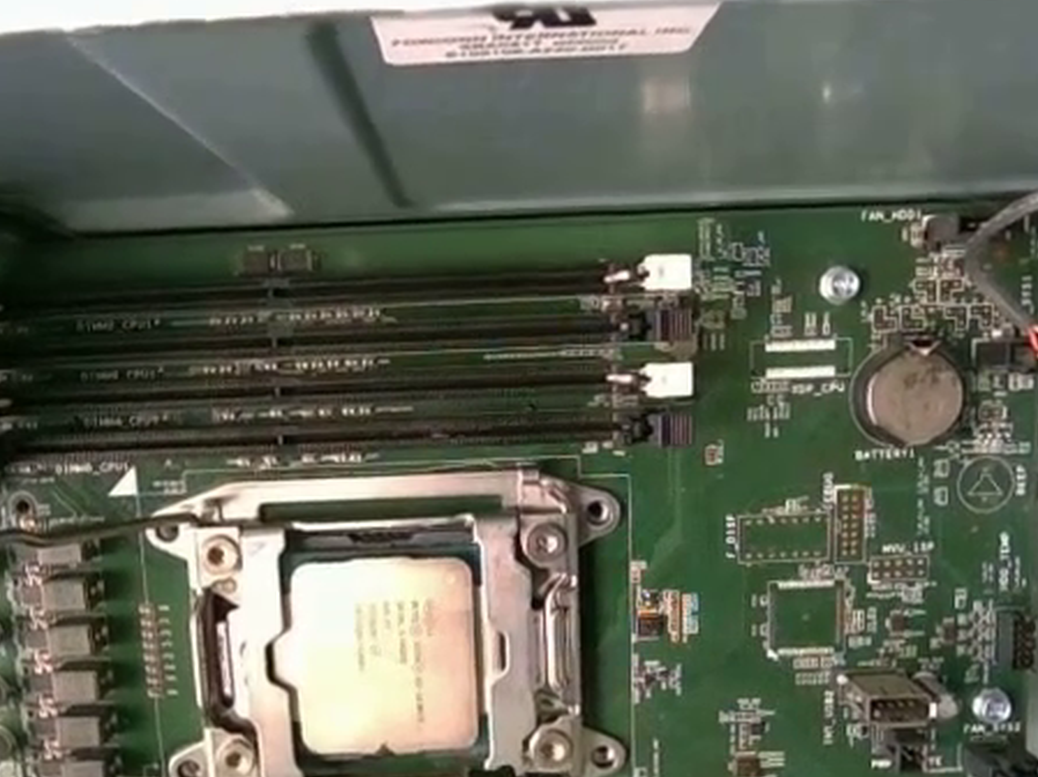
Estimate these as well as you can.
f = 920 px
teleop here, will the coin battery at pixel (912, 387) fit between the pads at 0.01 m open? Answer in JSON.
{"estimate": false}
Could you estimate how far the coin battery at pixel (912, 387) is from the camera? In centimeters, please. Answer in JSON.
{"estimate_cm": 19.0}
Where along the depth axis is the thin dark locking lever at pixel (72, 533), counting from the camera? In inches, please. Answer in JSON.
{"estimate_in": 7.7}
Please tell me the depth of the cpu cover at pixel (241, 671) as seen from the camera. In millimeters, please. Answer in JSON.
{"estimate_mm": 196}
